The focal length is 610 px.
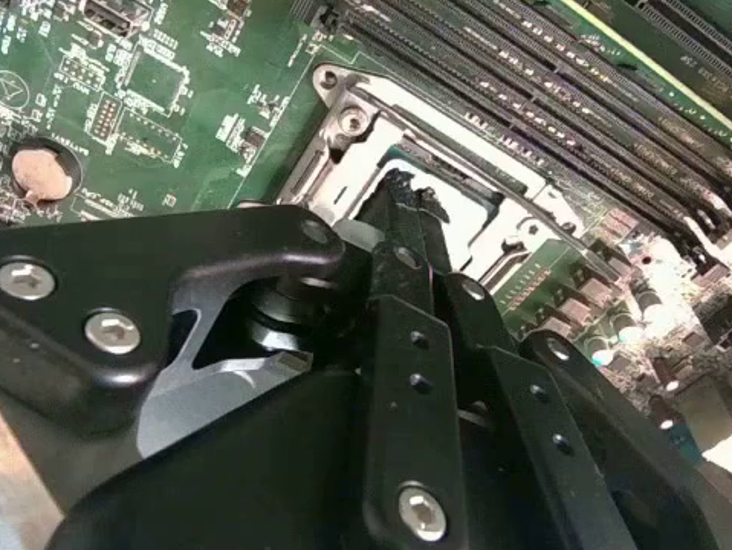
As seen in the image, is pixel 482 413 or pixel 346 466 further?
pixel 482 413

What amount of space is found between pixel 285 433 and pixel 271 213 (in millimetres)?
46

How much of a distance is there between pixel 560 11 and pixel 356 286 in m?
0.086

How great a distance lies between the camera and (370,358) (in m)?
0.086

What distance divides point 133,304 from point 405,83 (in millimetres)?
129

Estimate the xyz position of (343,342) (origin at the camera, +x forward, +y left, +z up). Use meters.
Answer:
(0.106, 0.004, -0.012)

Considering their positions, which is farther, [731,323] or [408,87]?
[731,323]

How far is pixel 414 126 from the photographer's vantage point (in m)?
0.186

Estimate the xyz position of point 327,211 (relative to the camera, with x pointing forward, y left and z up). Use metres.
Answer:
(0.200, 0.013, 0.021)

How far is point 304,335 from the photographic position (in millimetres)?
111

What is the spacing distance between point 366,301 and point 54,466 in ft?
0.199

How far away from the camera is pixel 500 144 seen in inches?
7.41

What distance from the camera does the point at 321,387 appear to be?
84 millimetres

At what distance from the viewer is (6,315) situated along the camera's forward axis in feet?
0.212

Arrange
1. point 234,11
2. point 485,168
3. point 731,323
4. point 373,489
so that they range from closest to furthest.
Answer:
point 373,489, point 234,11, point 485,168, point 731,323

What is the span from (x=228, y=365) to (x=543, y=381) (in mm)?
53

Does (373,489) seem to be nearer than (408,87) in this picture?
Yes

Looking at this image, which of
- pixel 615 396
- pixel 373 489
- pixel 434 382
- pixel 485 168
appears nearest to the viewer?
pixel 373 489

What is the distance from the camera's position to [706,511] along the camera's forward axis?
8.8 centimetres

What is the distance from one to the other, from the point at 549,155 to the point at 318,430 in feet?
0.455

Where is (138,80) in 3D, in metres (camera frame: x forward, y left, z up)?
(0.184, 0.071, 0.060)

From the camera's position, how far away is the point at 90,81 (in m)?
0.186

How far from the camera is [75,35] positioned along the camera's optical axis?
177 mm
